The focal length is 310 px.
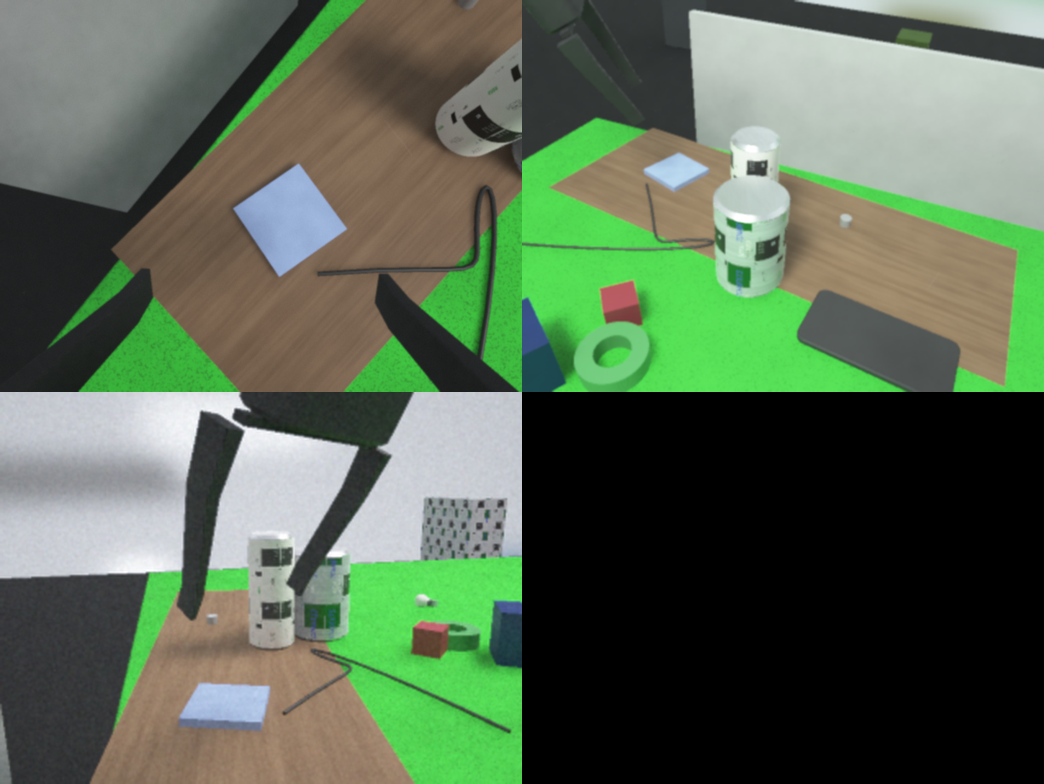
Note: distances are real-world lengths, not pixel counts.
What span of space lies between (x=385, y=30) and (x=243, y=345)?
0.297 m

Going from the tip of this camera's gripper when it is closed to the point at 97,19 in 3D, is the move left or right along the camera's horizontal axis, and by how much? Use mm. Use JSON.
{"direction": "left", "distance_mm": 264}

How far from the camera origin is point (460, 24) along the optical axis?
27.7 centimetres

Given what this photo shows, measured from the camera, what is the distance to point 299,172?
0.254 m

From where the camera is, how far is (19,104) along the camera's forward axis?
0.476m

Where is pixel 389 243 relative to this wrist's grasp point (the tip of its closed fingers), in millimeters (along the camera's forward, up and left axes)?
(104, 4, -102)

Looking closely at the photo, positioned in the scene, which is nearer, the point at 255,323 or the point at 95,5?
the point at 255,323

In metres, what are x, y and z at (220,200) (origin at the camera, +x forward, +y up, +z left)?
(0.261, -0.004, 0.034)

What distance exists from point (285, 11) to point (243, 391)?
1117mm

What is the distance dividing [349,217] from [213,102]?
0.856 metres

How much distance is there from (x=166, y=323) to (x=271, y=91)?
0.214 m

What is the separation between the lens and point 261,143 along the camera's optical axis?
0.267 metres

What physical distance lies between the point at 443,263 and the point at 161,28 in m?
0.643

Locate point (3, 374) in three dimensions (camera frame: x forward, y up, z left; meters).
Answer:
(0.928, -0.534, 0.777)

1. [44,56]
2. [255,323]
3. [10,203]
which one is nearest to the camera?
[255,323]

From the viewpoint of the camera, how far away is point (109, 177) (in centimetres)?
79.0

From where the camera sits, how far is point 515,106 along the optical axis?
182mm

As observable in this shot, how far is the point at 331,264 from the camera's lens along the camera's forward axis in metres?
0.248

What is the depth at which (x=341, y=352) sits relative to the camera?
237 mm

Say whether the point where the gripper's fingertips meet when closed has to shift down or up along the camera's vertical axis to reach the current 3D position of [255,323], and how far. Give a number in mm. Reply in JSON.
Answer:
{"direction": "down", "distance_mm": 58}

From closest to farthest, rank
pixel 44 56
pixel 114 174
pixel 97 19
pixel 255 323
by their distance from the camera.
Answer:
1. pixel 255 323
2. pixel 44 56
3. pixel 97 19
4. pixel 114 174

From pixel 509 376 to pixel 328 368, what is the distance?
13.3 cm

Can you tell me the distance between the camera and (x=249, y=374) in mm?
238

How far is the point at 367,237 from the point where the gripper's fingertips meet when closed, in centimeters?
13.6

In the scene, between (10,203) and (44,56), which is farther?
(10,203)

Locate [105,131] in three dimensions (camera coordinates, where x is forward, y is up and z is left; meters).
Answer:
(0.672, 0.141, 0.339)
